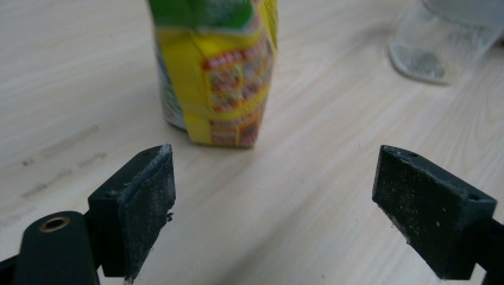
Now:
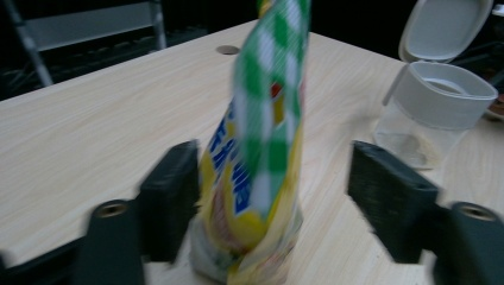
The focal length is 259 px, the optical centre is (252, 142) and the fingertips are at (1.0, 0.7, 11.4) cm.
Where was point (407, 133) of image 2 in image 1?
[428, 50]
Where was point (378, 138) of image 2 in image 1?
[395, 50]
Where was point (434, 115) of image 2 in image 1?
[463, 9]
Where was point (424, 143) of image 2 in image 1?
[445, 60]
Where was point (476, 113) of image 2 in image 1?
out of view
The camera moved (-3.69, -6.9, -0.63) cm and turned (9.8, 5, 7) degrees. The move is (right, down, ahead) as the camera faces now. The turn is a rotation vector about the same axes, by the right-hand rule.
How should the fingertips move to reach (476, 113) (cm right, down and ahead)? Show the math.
Same point in image 1: out of view, so can't triangulate
Estimated depth ≈ 24.9 cm
Right of the camera ≈ 21.8 cm
Down from the camera ≈ -2.9 cm
Offset = (right, down, depth) - fingertips = (21.8, -2.9, 24.9) - (1.0, 0.7, 11.4) = (20.8, -3.6, 13.5) cm
Would closing now pinch that exact spot? no
